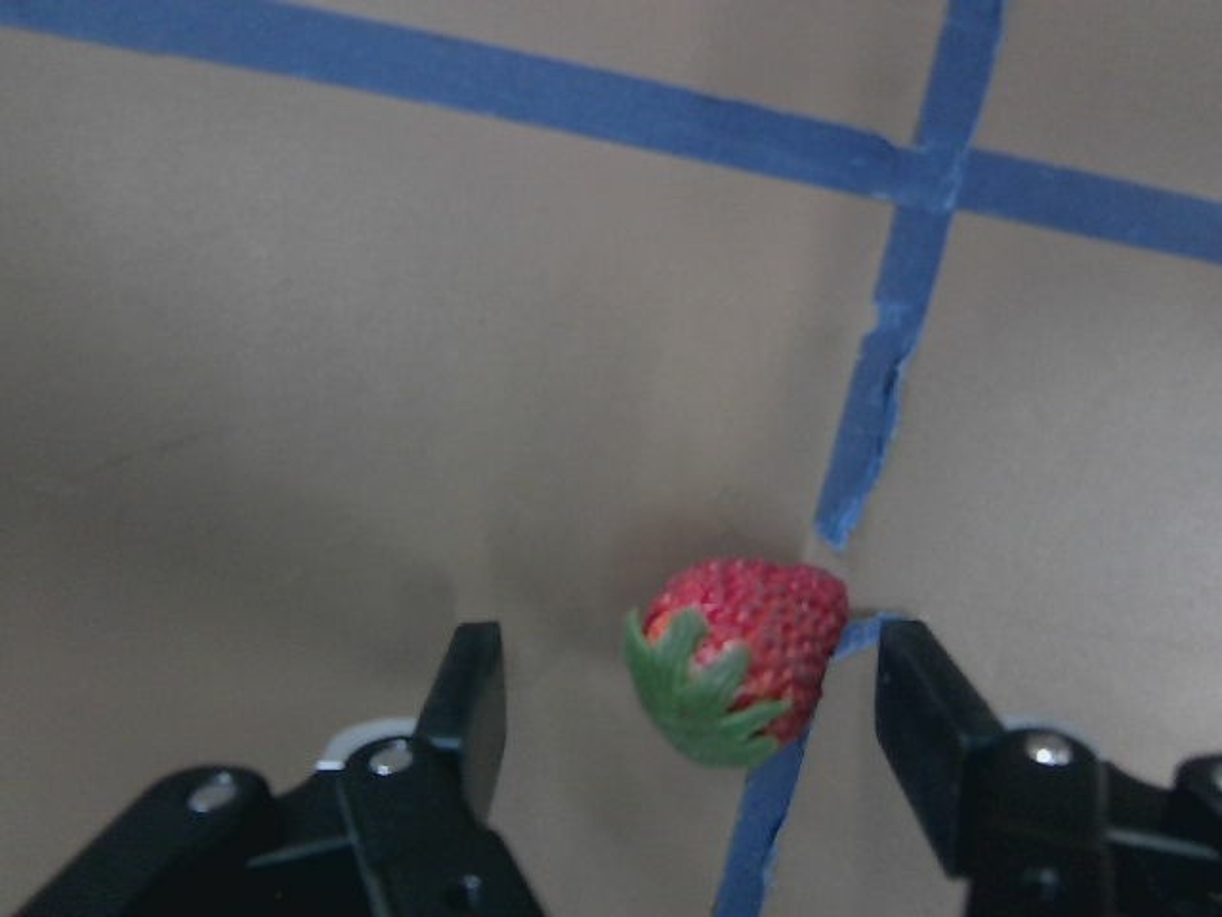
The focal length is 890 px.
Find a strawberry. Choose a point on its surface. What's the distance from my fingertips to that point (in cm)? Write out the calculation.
Where the fingertips would meet: pixel (690, 672), depth ≈ 15.9 cm
Strawberry: pixel (728, 654), depth ≈ 13.5 cm
Forward = object depth - fingertip depth = 13.5 - 15.9 = -2.4 cm
Right of the fingertips ≈ 0.4 cm
Down from the fingertips ≈ -0.9 cm
Total distance = √(forward² + right² + down²) = √((-2.4)² + 0.4² + (-0.9)²) = 2.6 cm
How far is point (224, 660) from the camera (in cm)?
15.4
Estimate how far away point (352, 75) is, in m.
0.131
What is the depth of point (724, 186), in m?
0.141
